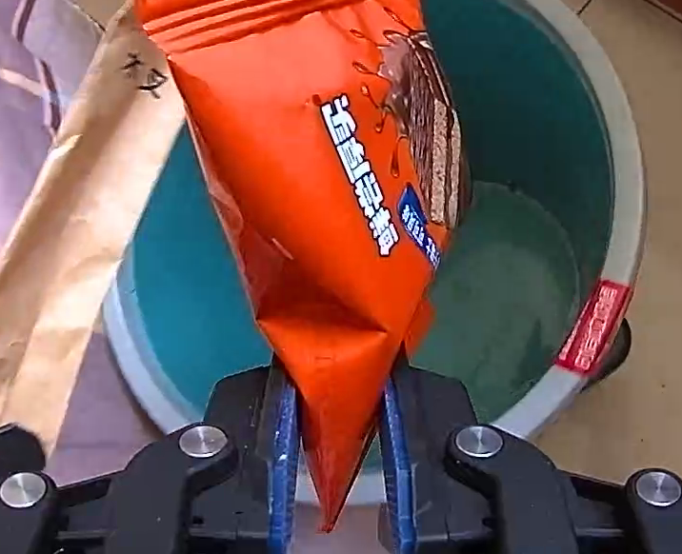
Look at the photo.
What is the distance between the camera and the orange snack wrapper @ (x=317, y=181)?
8.6 cm
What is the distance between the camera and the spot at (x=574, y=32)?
18.2 cm
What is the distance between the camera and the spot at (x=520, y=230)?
40.7 cm
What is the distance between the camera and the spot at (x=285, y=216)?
8.5 cm
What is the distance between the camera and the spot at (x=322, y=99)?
8.9 cm
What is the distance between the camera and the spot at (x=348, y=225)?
9.0 cm
